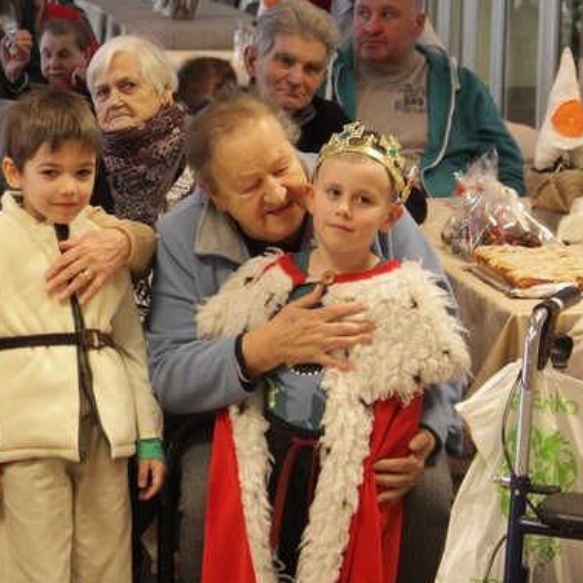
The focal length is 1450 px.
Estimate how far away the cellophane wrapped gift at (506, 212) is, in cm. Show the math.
Opposite edges: (485, 152), (550, 243)
Physical span ≈ 27.0 cm
Apparent span = √((550 - 485)² + (243 - 152)²) = 112 px
Distance = focal length × physical span / apparent span = 1450 × 27.0 / 112 = 349.6 cm
